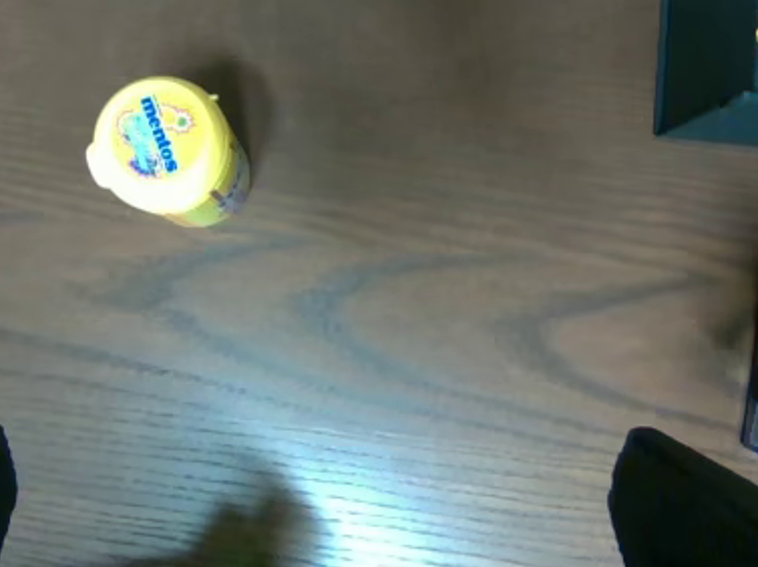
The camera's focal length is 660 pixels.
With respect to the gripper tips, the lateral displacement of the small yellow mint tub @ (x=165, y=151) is 5.6 centimeters left.
